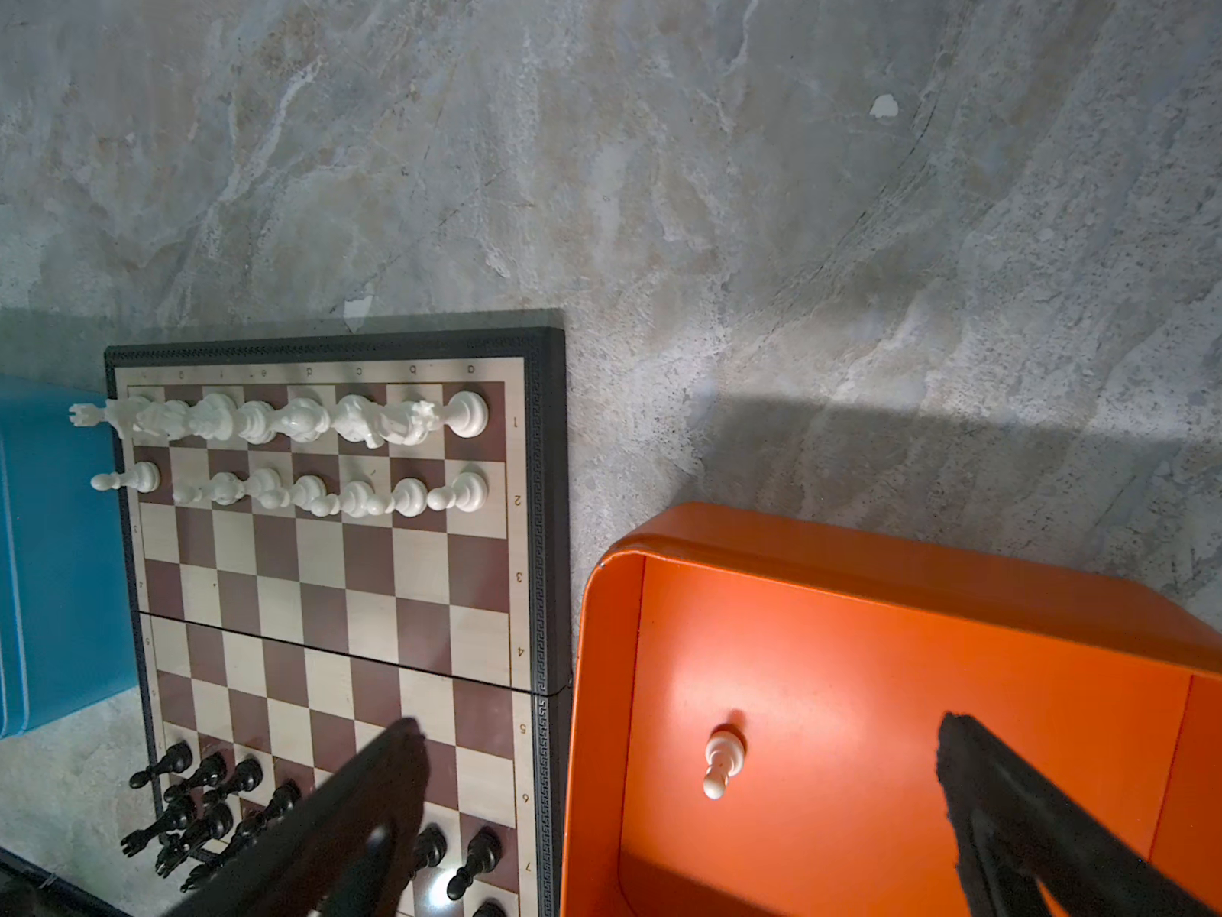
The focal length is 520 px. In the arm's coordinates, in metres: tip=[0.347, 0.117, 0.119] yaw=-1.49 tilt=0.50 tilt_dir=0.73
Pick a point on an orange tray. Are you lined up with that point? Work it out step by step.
Orange tray: at (813, 635)
Spot straight below the gripper: (764, 569)
Offset right in the picture ≈ 0.018 m
Offset up in the picture ≈ -0.023 m
Picture right, in the arm's axes = (cos(yaw), sin(yaw)) = (cos(-1.49), sin(-1.49)) = (0.081, -0.997)
Picture up, in the arm's axes = (-sin(yaw), cos(yaw)) = (0.997, 0.081)
Move = offset right * picture right + offset up * picture up = 0.018 * (0.081, -0.997) + (-0.023) * (0.997, 0.081) = (-0.021, -0.020) m
Target = tip + move = (0.347, 0.117) + (-0.021, -0.020) = (0.326, 0.097) m
Distance to move = sqrt((-0.021)^2 + (-0.020)^2) = 0.029 m
Lined up (within 0.02 m)? 0.029 >= 0.02, so no
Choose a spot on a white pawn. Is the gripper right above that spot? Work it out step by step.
White pawn: at (141, 479)
Spot straight below the gripper: (764, 569)
Offset right in the picture ≈ -0.336 m
Offset up in the picture ≈ 0.024 m
Picture right, in the arm's axes = (cos(yaw), sin(yaw)) = (cos(-1.49), sin(-1.49)) = (0.081, -0.997)
Picture up, in the arm's axes = (-sin(yaw), cos(yaw)) = (0.997, 0.081)
Move = offset right * picture right + offset up * picture up = -0.336 * (0.081, -0.997) + 0.024 * (0.997, 0.081) = (-0.003, 0.337) m
Target = tip + move = (0.347, 0.117) + (-0.003, 0.337) = (0.344, 0.454) m
Distance to move = sqrt((-0.003)^2 + 0.337^2) = 0.337 m
Lined up (within 0.02 m)? 0.337 >= 0.02, so no
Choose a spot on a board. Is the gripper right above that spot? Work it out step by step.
Board: at (315, 628)
Spot straight below the gripper: (764, 569)
Offset right in the picture ≈ -0.224 m
Offset up in the picture ≈ -0.044 m
Picture right, in the arm's axes = (cos(yaw), sin(yaw)) = (cos(-1.49), sin(-1.49)) = (0.081, -0.997)
Picture up, in the arm's axes = (-sin(yaw), cos(yaw)) = (0.997, 0.081)
Move = offset right * picture right + offset up * picture up = -0.224 * (0.081, -0.997) + (-0.044) * (0.997, 0.081) = (-0.062, 0.220) m
Target = tip + move = (0.347, 0.117) + (-0.062, 0.220) = (0.285, 0.337) m
Distance to move = sqrt((-0.062)^2 + 0.220^2) = 0.229 m
Lined up (within 0.02 m)? 0.229 >= 0.02, so no
